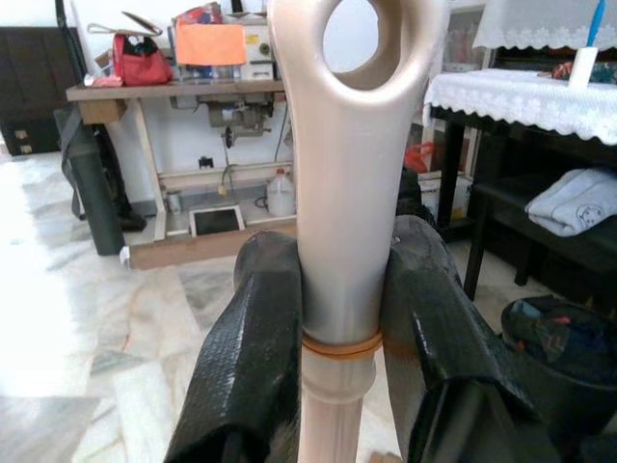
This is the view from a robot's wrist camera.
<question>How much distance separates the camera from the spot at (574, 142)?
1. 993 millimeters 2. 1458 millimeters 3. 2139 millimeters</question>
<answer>1. 993 millimeters</answer>
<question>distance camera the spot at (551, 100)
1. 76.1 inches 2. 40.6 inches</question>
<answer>2. 40.6 inches</answer>
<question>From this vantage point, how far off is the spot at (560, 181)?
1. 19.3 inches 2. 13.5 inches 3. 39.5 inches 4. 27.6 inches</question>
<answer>3. 39.5 inches</answer>
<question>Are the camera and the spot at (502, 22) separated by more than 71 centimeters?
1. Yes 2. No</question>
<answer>1. Yes</answer>
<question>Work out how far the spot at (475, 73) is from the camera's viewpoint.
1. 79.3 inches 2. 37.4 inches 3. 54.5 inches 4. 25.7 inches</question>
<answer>3. 54.5 inches</answer>
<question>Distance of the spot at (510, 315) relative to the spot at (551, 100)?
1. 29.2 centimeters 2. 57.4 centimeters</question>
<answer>2. 57.4 centimeters</answer>
